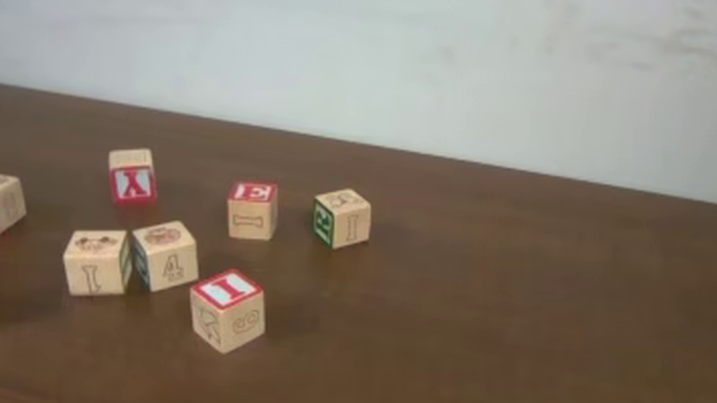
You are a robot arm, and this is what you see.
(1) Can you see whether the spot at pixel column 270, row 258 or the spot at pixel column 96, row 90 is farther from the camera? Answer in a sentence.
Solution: Of the two, the spot at pixel column 270, row 258 and the spot at pixel column 96, row 90, the farther is the spot at pixel column 96, row 90.
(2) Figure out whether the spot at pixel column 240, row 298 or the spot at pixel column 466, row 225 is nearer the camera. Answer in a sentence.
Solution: The spot at pixel column 466, row 225 and the spot at pixel column 240, row 298 differ in depth, and the closer of them is the spot at pixel column 240, row 298.
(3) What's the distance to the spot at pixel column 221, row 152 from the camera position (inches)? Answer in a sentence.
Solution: The distance from the camera to the spot at pixel column 221, row 152 is 24.1 inches.
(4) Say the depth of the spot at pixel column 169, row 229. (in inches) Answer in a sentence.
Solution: Measured from the camera, the spot at pixel column 169, row 229 is 16.9 inches away.
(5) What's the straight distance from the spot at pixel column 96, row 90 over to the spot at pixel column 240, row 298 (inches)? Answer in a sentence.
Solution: The spot at pixel column 240, row 298 lies at a distance from the spot at pixel column 96, row 90 of about 17.1 inches.
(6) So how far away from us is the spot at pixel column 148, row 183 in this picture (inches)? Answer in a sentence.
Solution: The depth of the spot at pixel column 148, row 183 is 20.4 inches.
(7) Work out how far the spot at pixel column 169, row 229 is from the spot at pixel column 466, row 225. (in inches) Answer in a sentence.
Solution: The real-world distance between the spot at pixel column 169, row 229 and the spot at pixel column 466, row 225 is approximately 8.9 inches.
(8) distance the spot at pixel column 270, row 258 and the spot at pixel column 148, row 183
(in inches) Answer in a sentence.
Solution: As the crow flies, the spot at pixel column 270, row 258 to the spot at pixel column 148, row 183 is 4.9 inches.
